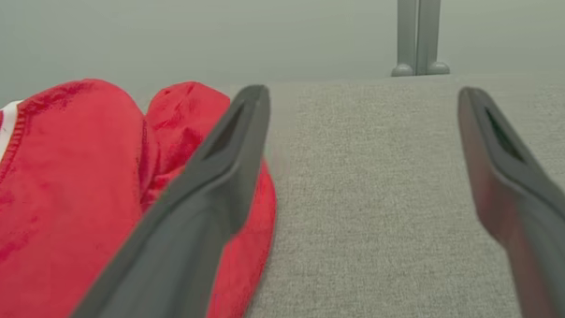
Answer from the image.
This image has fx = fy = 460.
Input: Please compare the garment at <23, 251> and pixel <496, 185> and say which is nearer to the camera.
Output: pixel <496, 185>
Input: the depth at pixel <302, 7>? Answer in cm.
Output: Maybe 74.4 centimetres.
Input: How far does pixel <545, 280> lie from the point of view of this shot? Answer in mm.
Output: 66 millimetres.
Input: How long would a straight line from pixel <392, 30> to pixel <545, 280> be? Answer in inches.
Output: Around 29.4 inches, point to point.
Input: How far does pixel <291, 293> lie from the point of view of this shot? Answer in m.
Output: Pixel <291, 293> sits about 0.270 metres away.
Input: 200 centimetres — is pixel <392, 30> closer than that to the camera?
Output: yes
